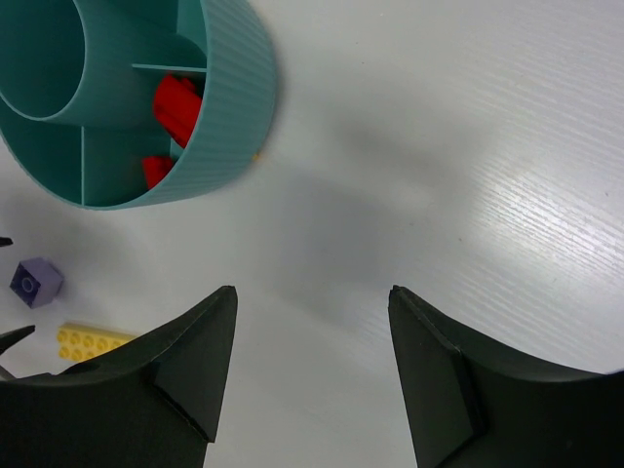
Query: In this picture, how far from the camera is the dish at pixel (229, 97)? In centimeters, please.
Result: 18.7 cm
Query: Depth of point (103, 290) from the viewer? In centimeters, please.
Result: 33.7 cm
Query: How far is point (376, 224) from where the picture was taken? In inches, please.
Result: 9.9 in
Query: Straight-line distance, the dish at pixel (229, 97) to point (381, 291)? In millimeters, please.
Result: 151 mm
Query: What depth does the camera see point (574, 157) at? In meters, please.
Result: 0.209 m
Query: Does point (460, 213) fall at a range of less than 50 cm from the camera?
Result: yes
